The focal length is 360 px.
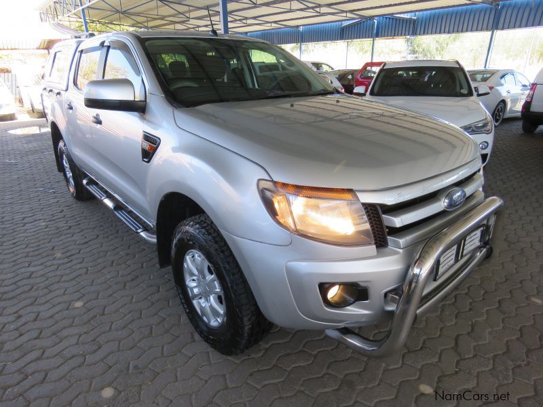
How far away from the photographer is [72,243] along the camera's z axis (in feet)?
11.7

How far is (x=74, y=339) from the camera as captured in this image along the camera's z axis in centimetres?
229

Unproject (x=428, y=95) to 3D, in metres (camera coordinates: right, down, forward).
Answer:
(2.39, -1.63, 5.53)

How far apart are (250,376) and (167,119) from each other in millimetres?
1536

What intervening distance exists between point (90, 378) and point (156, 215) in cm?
97

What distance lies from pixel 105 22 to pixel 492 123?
24326 mm

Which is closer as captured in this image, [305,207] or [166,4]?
[305,207]

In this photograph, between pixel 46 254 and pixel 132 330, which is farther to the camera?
pixel 46 254

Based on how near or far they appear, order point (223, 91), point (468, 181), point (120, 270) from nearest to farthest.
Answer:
point (468, 181) → point (223, 91) → point (120, 270)

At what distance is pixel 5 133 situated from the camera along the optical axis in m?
10.2

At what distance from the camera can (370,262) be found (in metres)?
1.52

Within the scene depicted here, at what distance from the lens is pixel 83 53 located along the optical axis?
3.55 m

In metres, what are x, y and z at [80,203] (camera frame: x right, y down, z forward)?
(-2.43, 0.00, 4.63)

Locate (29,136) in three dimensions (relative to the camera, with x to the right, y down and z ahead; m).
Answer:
(-6.38, -1.76, 9.60)

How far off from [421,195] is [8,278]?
3197 millimetres

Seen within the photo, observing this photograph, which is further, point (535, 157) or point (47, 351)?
point (535, 157)

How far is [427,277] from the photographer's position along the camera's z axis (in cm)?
148

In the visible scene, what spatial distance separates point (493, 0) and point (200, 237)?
704 inches

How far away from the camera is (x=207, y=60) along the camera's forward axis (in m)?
2.67

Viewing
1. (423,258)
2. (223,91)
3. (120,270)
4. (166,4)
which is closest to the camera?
(423,258)

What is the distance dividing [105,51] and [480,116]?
434cm

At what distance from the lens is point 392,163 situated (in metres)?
1.65

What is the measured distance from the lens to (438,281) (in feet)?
5.76
